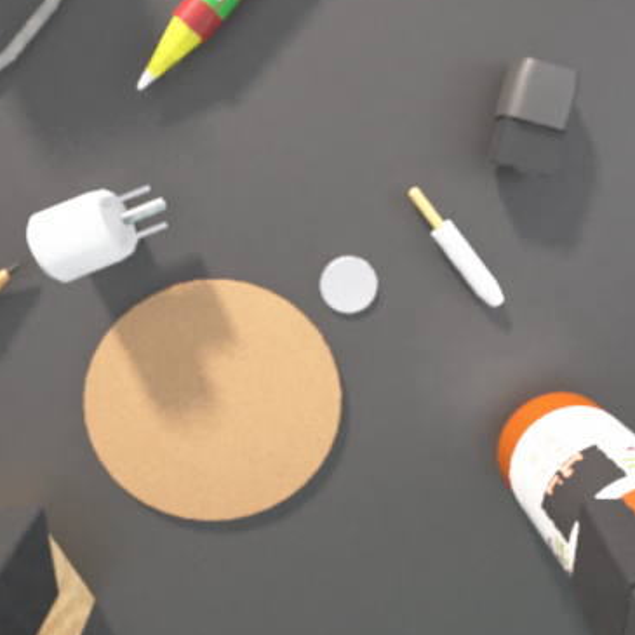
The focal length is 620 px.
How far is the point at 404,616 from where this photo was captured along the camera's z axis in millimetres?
276

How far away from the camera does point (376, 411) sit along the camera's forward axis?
25.0 cm

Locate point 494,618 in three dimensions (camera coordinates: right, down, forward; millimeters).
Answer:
(78, 130, 279)

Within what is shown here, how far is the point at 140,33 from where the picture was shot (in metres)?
0.209

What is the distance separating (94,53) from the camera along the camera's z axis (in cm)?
21.0

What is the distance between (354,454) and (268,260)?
0.283ft

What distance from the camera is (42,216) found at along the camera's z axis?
19.3 centimetres

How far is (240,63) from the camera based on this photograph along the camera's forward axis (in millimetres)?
213

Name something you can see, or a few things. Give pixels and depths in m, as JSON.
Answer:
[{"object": "coaster", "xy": [213, 401], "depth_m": 0.241}, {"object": "plug", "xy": [460, 253], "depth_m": 0.227}, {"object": "coin", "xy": [348, 284], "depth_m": 0.234}, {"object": "charger", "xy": [89, 232], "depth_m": 0.189}]

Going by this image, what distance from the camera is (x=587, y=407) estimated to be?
23.9cm

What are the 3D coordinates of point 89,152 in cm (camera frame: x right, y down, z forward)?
(-8.0, -5.9, 21.8)

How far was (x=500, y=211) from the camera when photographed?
232 mm
